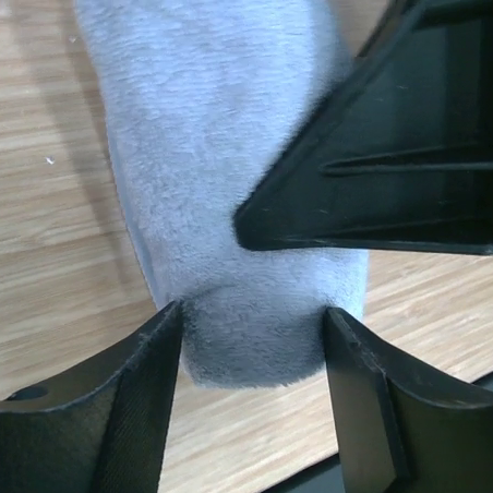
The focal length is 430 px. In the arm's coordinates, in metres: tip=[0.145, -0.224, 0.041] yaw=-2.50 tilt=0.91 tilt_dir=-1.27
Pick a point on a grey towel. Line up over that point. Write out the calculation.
Grey towel: pixel (211, 82)
Going straight down, the gripper lands at: (256, 316)
Error right in the picture ~ -0.019 m
Error up in the picture ~ 0.074 m
Picture right, in the arm's axes = (cos(yaw), sin(yaw)) = (cos(-2.50), sin(-2.50)) = (-0.801, -0.598)
Picture up, in the arm's axes = (-sin(yaw), cos(yaw)) = (0.598, -0.801)
Move = error right * picture right + error up * picture up = -0.019 * (-0.801, -0.598) + 0.074 * (0.598, -0.801) = (0.059, -0.048) m
Goal = tip + move = (0.145, -0.224) + (0.059, -0.048) = (0.204, -0.272) m
Distance to move = sqrt(0.059**2 + (-0.048)**2) = 0.076 m
Lined up already (within 0.02 m)? 0.076 >= 0.02, so no
